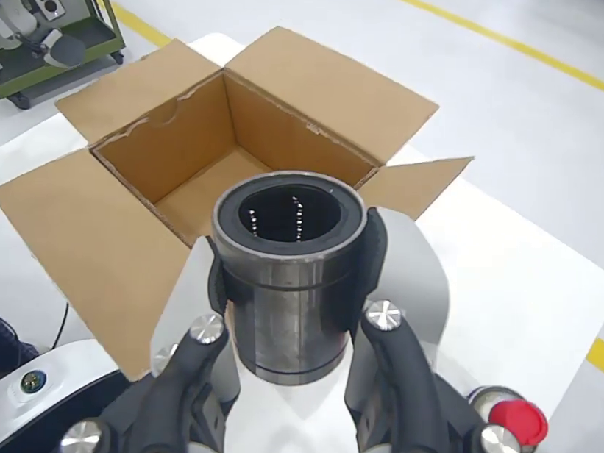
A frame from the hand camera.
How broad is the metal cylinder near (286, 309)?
approx. 0.041m
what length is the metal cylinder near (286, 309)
approx. 0.077m
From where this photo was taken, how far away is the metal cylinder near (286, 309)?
approx. 0.108m
